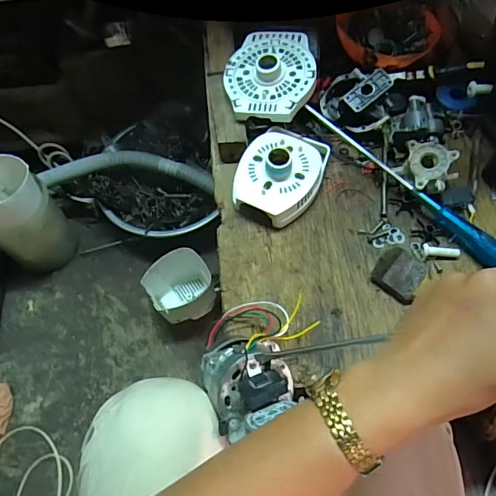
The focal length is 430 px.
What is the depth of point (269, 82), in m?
0.544
